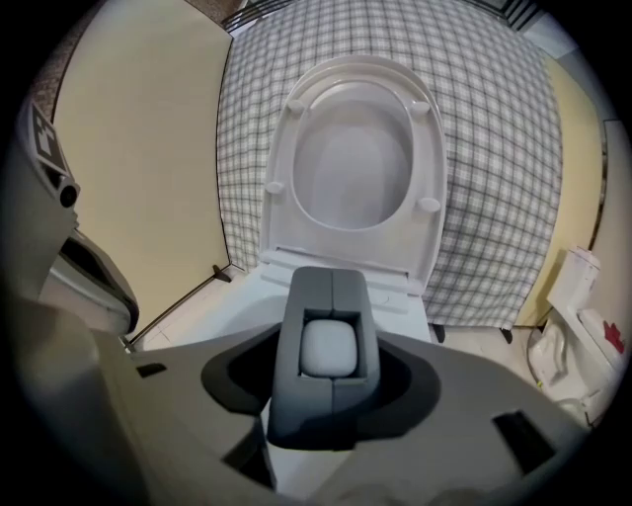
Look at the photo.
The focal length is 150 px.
Question: how much further is pixel (282, 264) than pixel (290, 332) from the cam
In millimetres, please. Reply in plain English.
Answer: About 257mm further away.

Question: Quick check: how far is pixel (290, 332) from pixel (298, 300)? In millimetres, please. Reply in plain English.
Answer: ~17mm

Question: What's the straight distance from pixel (236, 255) over to pixel (233, 142)? In millimetres, please. Reply in plain English.
Answer: Looks like 712mm.

Question: Let me know the depth of pixel (236, 255). In millimetres, please. Reply in plain English.
Answer: Approximately 970mm.

Question: Next: pixel (301, 217) or pixel (298, 300), which is closer to the camera? Reply in plain English.
Answer: Closer: pixel (298, 300)

